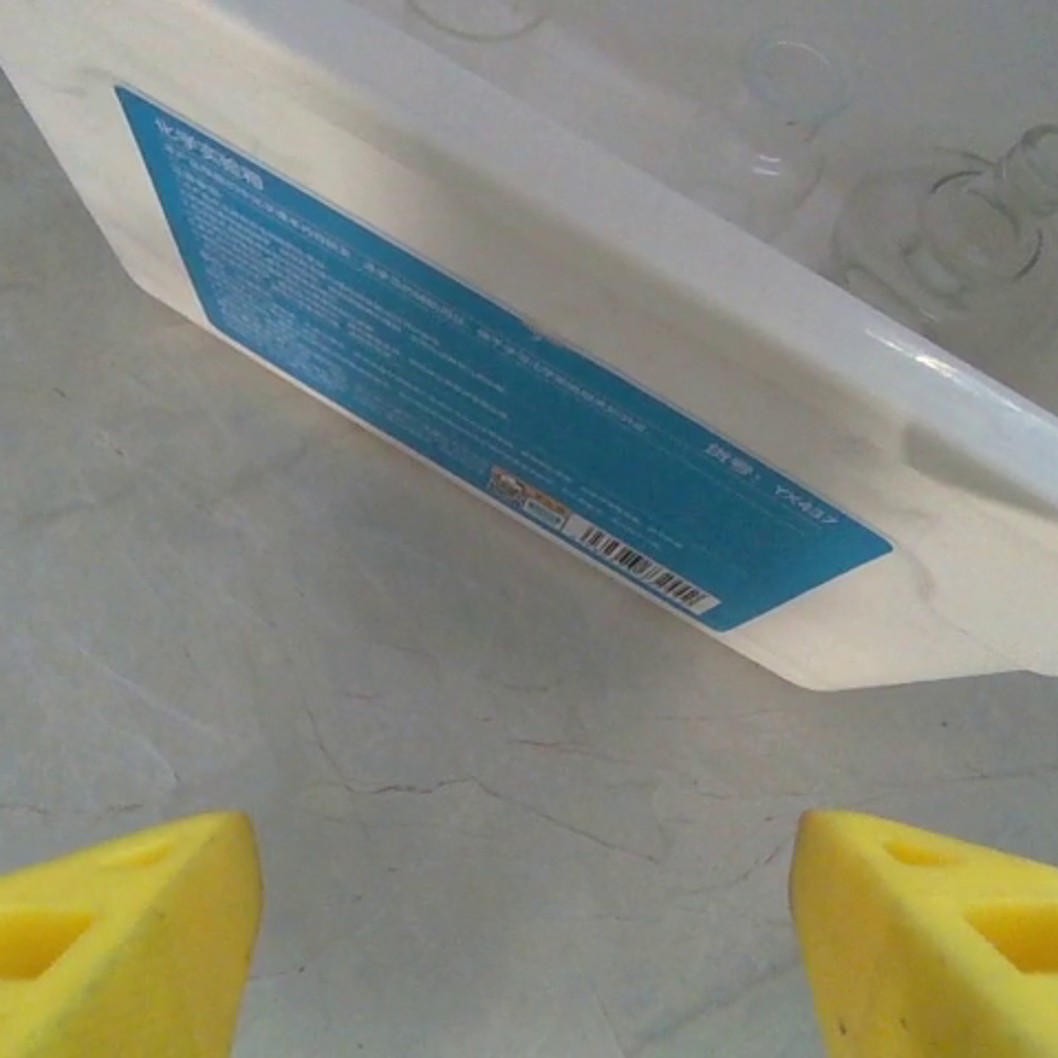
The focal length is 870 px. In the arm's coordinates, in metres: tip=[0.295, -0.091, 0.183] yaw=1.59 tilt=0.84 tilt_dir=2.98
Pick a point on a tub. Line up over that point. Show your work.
Tub: at (973, 596)
Spot straight below the gripper: (411, 866)
Offset right in the picture ≈ 0.094 m
Offset up in the picture ≈ 0.046 m
Picture right, in the arm's axes = (cos(yaw), sin(yaw)) = (cos(1.59), sin(1.59)) = (-0.019, 1.000)
Picture up, in the arm's axes = (-sin(yaw), cos(yaw)) = (-1.000, -0.019)
Move = offset right × picture right + offset up × picture up = 0.094 × (-0.019, 1.000) + 0.046 × (-1.000, -0.019) = (-0.048, 0.093) m
Goal = tip + move = (0.295, -0.091) + (-0.048, 0.093) = (0.247, 0.002) m
Distance to move = √((-0.048)² + 0.093²) = 0.105 m
Already lined up (within 0.02 m)? 0.105 ≥ 0.02, so no
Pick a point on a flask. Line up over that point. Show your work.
Flask: at (951, 221)
Spot straight below the gripper: (411, 866)
Offset right in the picture ≈ 0.157 m
Offset up in the picture ≈ 0.187 m
Picture right, in the arm's axes = (cos(yaw), sin(yaw)) = (cos(1.59), sin(1.59)) = (-0.019, 1.000)
Picture up, in the arm's axes = (-sin(yaw), cos(yaw)) = (-1.000, -0.019)
Move = offset right × picture right + offset up × picture up = 0.157 × (-0.019, 1.000) + 0.187 × (-1.000, -0.019) = (-0.190, 0.153) m
Goal = tip + move = (0.295, -0.091) + (-0.190, 0.153) = (0.105, 0.062) m
Distance to move = √((-0.190)² + 0.153²) = 0.244 m
Already lined up (within 0.02 m)? 0.244 ≥ 0.02, so no
